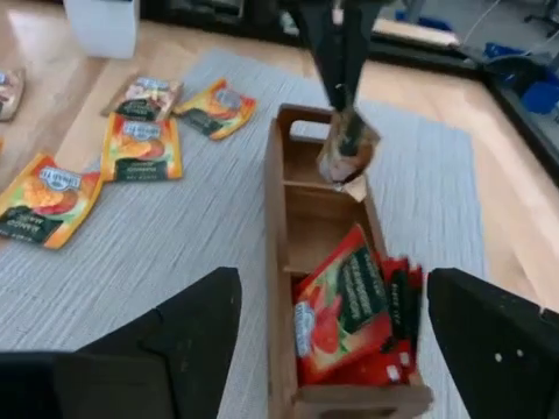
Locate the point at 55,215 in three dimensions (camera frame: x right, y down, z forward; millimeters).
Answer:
(-165, 5, 284)

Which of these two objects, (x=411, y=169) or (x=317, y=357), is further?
(x=411, y=169)

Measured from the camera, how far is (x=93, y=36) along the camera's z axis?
42.3cm

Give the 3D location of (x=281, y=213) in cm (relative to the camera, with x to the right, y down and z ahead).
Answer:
(0.2, 0.3, 26.3)

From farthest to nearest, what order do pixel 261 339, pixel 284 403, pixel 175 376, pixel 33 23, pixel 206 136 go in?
pixel 33 23 → pixel 206 136 → pixel 261 339 → pixel 284 403 → pixel 175 376

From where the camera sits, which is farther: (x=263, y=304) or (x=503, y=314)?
(x=263, y=304)

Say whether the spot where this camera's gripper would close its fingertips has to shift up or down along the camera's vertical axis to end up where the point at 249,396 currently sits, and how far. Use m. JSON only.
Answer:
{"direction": "down", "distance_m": 0.094}

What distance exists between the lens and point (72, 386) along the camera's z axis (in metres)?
0.04

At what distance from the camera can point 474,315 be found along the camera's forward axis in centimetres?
7.9

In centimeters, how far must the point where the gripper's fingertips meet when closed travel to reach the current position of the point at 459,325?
3.6

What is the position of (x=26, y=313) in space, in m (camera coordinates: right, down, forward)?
(-0.157, 0.065, 0.239)

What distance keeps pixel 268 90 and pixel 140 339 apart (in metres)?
0.43

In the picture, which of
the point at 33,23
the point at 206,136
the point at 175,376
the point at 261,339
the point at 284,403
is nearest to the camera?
the point at 175,376

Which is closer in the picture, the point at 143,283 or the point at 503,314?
the point at 503,314

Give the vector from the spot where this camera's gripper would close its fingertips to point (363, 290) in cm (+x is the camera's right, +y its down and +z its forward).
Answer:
(2.6, 2.1, 7.6)

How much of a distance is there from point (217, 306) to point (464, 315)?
0.181 feet

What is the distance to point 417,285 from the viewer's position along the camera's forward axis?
202 mm

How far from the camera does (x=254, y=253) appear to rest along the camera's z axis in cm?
29.7

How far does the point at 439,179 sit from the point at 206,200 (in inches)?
9.81

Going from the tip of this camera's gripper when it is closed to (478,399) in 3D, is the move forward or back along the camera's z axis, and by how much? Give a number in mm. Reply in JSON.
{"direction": "back", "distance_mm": 30}

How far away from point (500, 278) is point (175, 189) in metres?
0.30

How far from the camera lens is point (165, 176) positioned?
13.04 inches

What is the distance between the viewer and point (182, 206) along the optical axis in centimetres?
31.6

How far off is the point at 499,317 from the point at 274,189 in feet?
0.76

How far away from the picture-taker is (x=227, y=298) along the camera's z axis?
8.8cm

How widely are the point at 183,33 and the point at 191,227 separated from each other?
34.1 cm

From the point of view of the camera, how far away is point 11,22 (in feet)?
1.51
